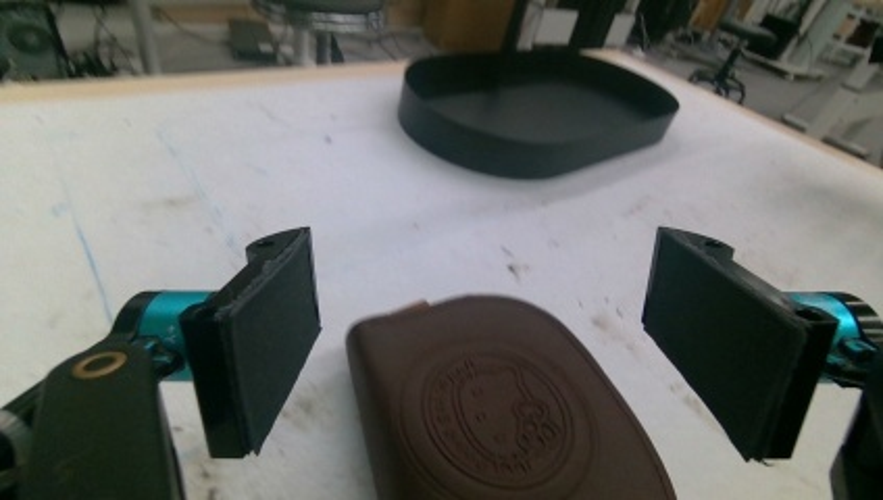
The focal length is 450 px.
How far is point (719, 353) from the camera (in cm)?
8.0
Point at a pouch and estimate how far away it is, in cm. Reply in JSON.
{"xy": [498, 411], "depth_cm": 14.3}
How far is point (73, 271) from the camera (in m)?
0.185
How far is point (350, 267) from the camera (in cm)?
21.8
